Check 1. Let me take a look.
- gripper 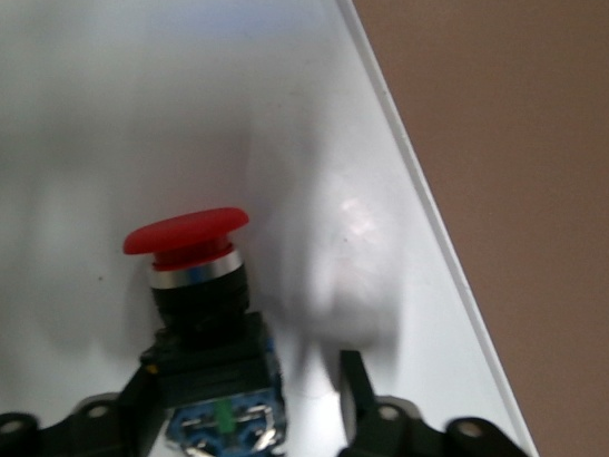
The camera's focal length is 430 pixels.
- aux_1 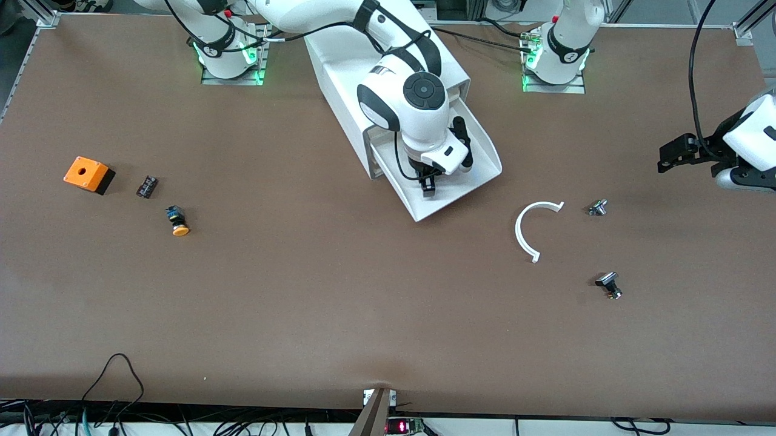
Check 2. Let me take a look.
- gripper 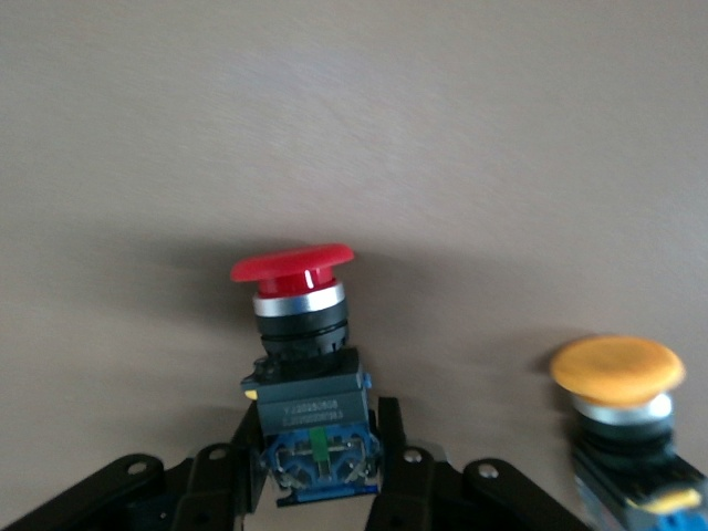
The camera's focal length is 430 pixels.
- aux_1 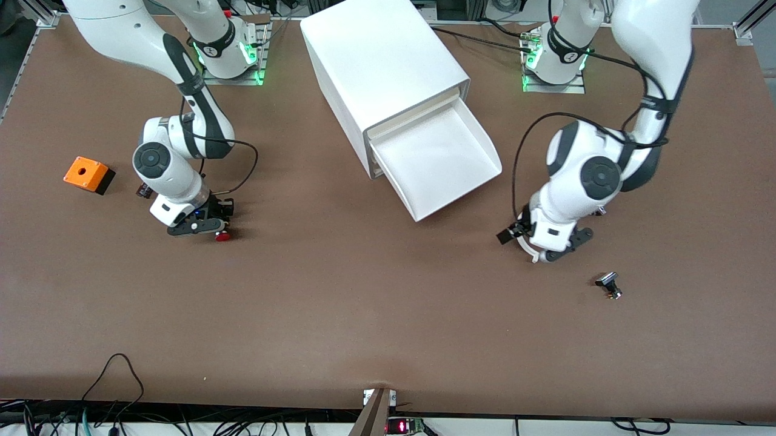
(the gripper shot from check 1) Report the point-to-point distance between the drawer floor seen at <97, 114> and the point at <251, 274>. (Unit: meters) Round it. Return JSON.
{"result_m": 0.08}
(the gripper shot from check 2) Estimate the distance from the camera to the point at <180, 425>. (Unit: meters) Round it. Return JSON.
{"result_m": 0.16}
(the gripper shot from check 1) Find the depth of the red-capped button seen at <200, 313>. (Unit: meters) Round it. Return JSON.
{"result_m": 0.13}
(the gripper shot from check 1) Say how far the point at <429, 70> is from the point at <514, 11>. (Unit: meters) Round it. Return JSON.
{"result_m": 0.04}
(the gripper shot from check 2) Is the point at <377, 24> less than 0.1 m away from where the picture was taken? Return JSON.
{"result": false}
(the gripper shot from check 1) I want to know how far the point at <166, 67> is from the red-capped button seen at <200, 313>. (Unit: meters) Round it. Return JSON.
{"result_m": 0.09}
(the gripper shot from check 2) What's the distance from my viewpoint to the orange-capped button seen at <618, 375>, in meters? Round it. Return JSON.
{"result_m": 0.14}
